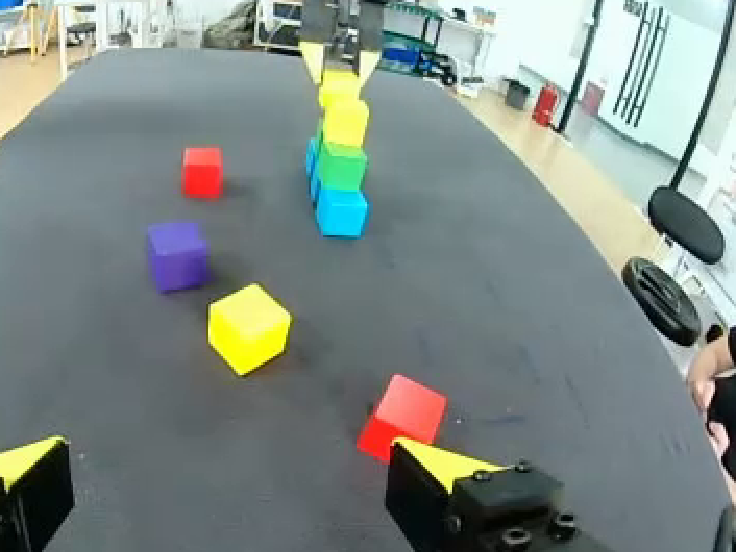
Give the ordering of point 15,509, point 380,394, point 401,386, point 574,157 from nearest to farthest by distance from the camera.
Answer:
point 15,509
point 401,386
point 380,394
point 574,157

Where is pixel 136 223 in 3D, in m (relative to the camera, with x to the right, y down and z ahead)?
(-0.166, -0.040, 0.288)

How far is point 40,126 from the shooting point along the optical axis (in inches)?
14.68

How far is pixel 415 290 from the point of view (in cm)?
31.4

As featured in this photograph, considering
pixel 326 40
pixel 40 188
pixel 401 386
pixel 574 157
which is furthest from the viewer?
pixel 574 157

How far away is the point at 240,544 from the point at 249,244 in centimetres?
20.5

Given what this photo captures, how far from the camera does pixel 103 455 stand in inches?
6.31

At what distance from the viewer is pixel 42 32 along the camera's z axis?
9.291 ft

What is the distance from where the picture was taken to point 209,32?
3.492 meters

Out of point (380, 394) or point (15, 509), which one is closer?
point (15, 509)

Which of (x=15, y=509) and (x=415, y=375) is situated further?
(x=415, y=375)

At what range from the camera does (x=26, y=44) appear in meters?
2.920

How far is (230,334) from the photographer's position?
208 millimetres

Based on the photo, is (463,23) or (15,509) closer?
(15,509)

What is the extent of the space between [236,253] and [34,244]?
0.148m

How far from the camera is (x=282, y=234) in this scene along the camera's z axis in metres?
0.322

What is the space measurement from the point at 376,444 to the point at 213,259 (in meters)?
0.163

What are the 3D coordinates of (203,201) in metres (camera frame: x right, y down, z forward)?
(-0.129, -0.061, 0.330)

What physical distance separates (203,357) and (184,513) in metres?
0.088

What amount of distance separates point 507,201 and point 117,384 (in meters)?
0.435

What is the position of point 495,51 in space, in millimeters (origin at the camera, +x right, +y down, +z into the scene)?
(1573, -2462, 4367)

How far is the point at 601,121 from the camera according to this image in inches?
173.60

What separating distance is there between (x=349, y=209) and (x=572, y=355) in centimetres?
20.6
